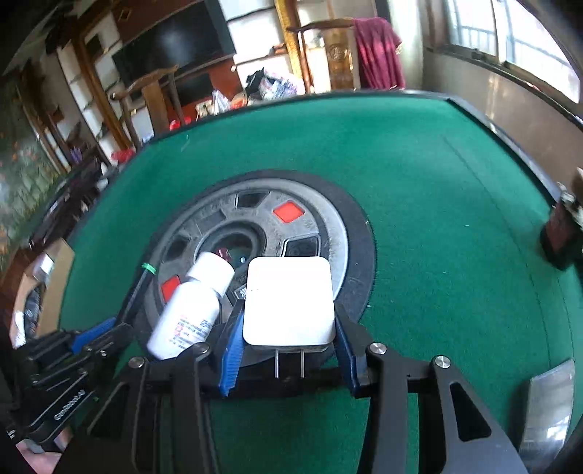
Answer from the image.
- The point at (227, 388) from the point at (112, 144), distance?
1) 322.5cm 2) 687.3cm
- 1)
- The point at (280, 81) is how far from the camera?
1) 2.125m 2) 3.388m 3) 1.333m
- 3)
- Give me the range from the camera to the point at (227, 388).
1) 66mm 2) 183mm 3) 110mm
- 1)
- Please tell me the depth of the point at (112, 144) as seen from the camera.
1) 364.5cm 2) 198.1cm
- 2)
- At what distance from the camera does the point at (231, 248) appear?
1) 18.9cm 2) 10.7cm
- 1)
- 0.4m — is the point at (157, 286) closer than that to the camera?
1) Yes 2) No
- 1)
